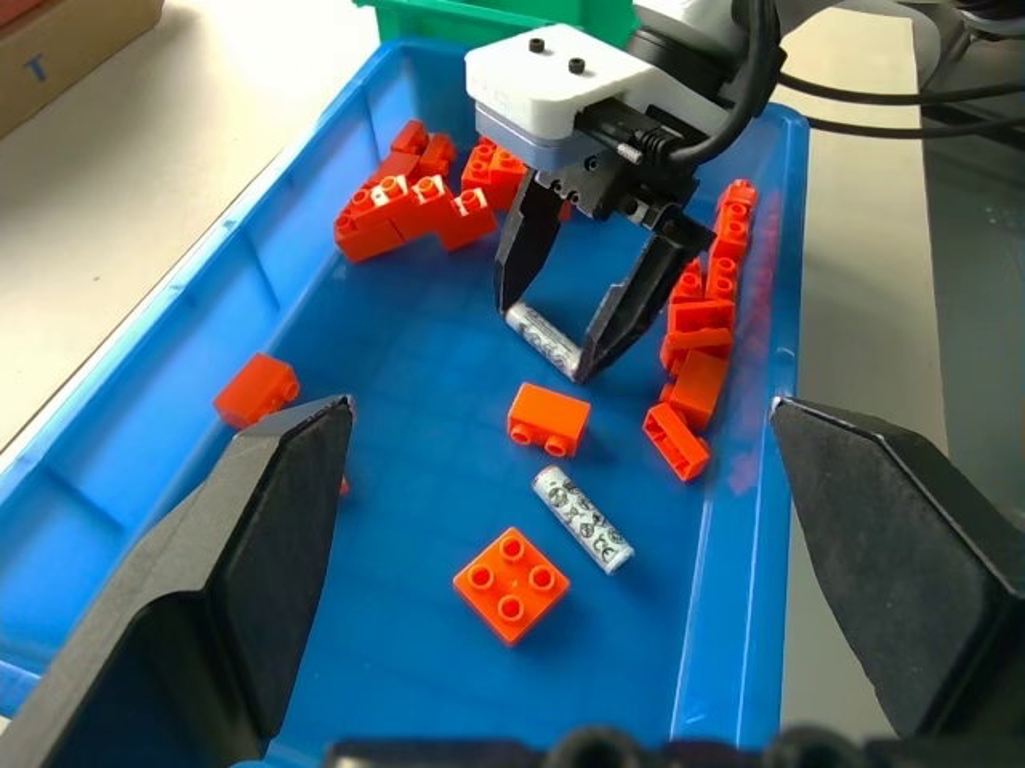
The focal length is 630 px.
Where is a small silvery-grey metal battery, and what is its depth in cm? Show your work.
Location: (561, 495)
Opposite edges: (540, 472), (622, 564)
Size in pixels = √((622 - 540)² + (564 - 472)²) = 123 px
Actual size ≈ 4.4 cm
Depth = focal length · actual size / size in pixels = 630 · 4.4 / 123 = 22.5 cm
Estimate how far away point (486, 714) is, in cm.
20.1
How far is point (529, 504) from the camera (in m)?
0.244
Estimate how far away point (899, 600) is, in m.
0.068
